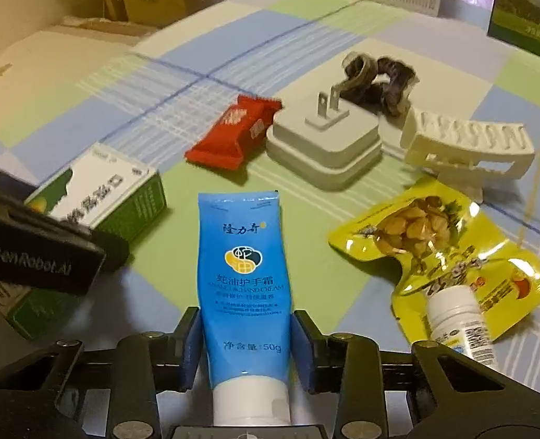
Taking 30 centimeters as the threshold, is pixel (145, 184) beyond it from the camera? (Y/N)
Answer: N
What distance is pixel (220, 104) from the camera at?
Answer: 30.4 centimeters
How much further from the camera does pixel (196, 181) appear to be than pixel (363, 239)?
Answer: 4.2 centimeters
Tell me which of pixel (426, 138) and pixel (499, 381) is more distant from the lens.
Answer: Pixel (426, 138)
Need depth of pixel (455, 405) from the camera.
Answer: 6.1 centimeters
